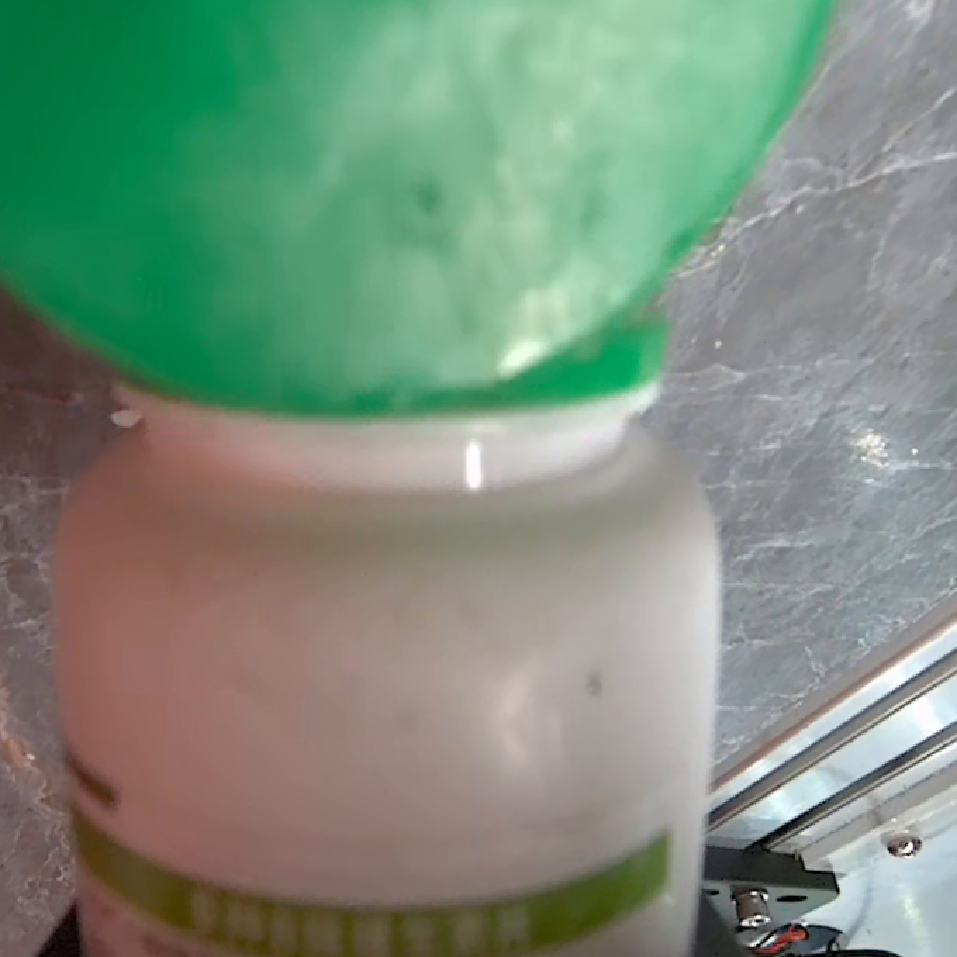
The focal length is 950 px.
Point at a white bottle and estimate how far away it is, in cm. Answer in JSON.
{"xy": [389, 628], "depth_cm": 5.4}
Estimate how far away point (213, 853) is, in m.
0.056
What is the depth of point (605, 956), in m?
0.059
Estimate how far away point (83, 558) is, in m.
0.061
